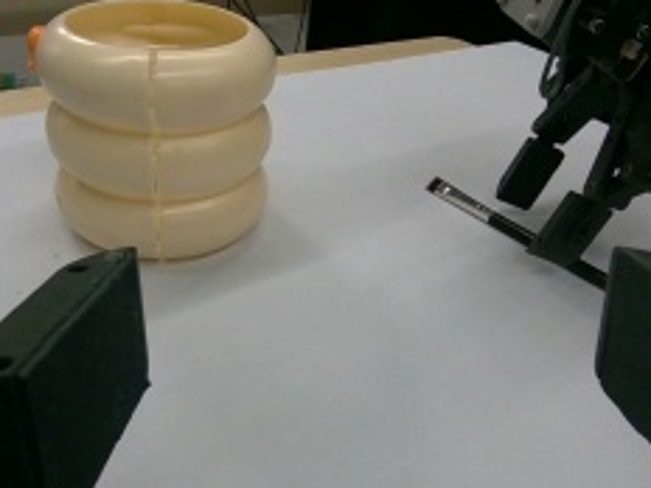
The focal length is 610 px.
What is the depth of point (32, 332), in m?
0.073
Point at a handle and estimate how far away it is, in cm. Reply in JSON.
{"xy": [467, 203], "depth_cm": 37.1}
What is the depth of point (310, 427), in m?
0.222
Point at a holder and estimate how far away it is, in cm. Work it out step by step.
Position in the image: (155, 124)
Opposite edges: (46, 129), (270, 129)
Apparent size = 270 - 46 = 224 px
Actual size ≈ 9.9 cm
Distance from the camera = focal length * actual size / apparent size = 610 * 9.9 / 224 = 27.0 cm
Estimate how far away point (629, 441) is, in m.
0.234
